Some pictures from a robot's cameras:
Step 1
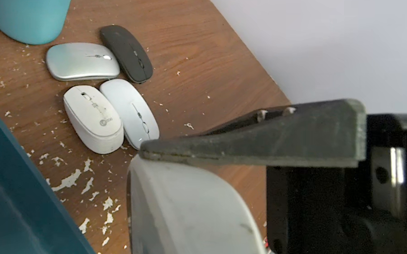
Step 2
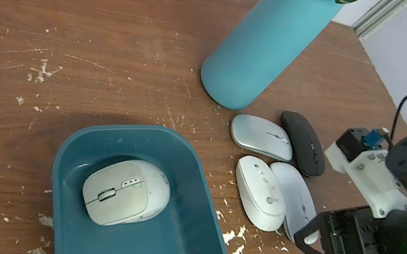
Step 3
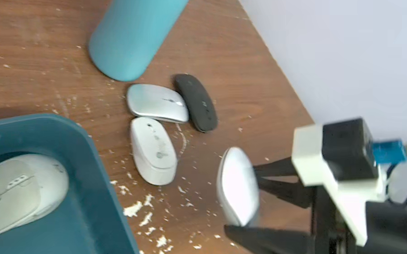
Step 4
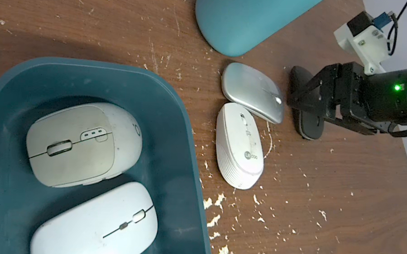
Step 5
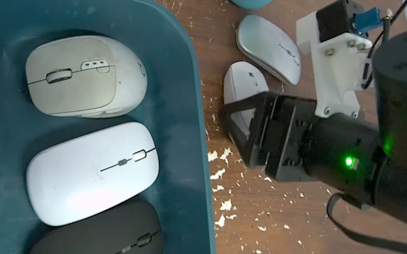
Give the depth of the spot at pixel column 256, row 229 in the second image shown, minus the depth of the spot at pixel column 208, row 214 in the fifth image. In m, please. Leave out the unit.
0.198
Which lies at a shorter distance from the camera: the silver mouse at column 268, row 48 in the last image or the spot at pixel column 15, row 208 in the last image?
spot at pixel column 15, row 208 in the last image
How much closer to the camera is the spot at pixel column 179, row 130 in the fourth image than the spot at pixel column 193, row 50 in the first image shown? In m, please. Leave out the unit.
0.353
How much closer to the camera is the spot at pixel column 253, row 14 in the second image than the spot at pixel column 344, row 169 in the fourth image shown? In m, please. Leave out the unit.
0.132
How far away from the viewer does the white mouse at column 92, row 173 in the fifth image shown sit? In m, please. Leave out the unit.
0.215
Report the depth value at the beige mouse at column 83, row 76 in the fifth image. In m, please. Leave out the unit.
0.210
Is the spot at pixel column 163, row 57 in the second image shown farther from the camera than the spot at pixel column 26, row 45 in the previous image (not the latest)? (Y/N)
Y
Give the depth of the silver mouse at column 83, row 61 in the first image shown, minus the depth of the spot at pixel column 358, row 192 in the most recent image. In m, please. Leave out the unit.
0.150
